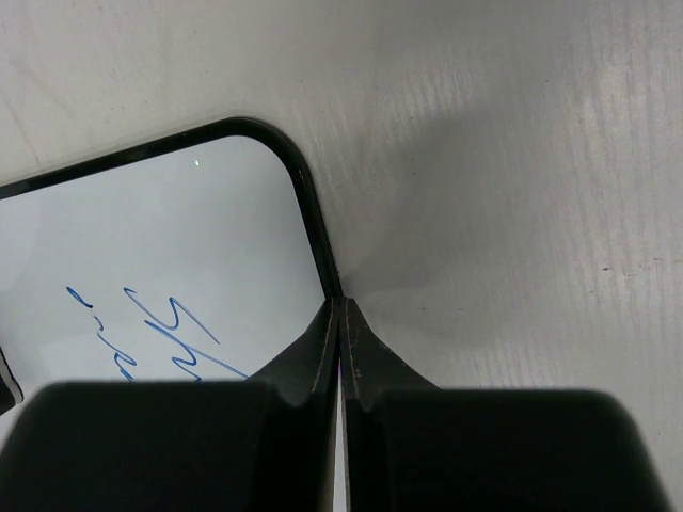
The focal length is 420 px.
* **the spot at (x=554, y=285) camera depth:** 0.13 meters.
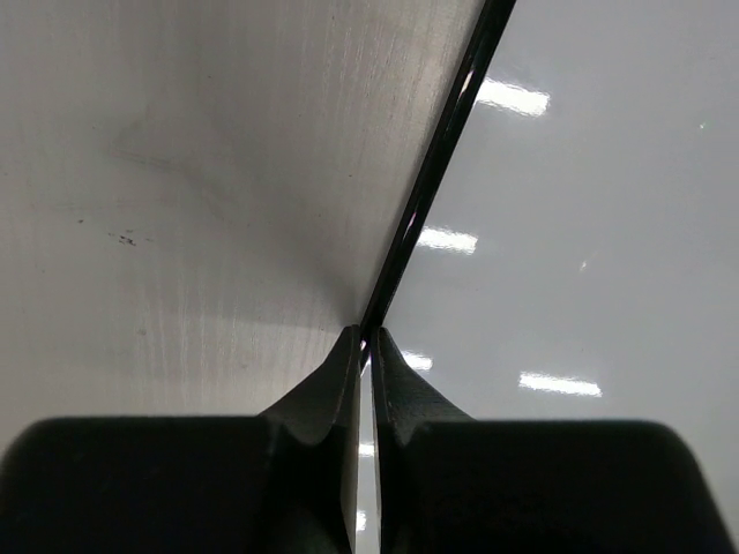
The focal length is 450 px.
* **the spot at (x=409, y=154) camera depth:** 0.12 meters.
